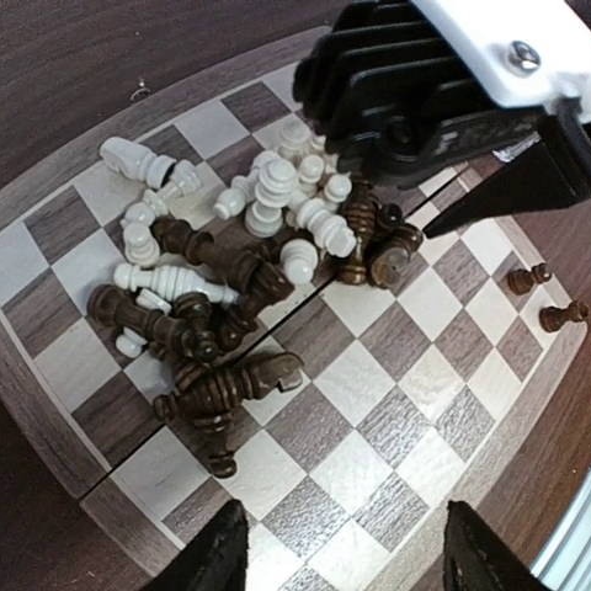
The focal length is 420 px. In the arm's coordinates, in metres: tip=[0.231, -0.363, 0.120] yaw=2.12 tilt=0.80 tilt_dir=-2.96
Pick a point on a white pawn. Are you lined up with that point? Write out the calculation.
White pawn: at (126, 156)
Going straight down, the gripper lands at: (281, 483)
Error right in the image ≈ -0.085 m
Error up in the image ≈ 0.137 m
Image right, in the arm's axes = (cos(yaw), sin(yaw)) = (cos(2.12), sin(2.12)) = (-0.522, 0.853)
Image up, in the arm's axes = (-sin(yaw), cos(yaw)) = (-0.853, -0.522)
Move = error right * image right + error up * image up = -0.085 * (-0.522, 0.853) + 0.137 * (-0.853, -0.522) = (-0.072, -0.144) m
Target = tip + move = (0.231, -0.363) + (-0.072, -0.144) = (0.159, -0.507) m
Distance to move = sqrt((-0.072)^2 + (-0.144)^2) = 0.161 m
Lined up (within 0.02 m)? 0.161 >= 0.02, so no
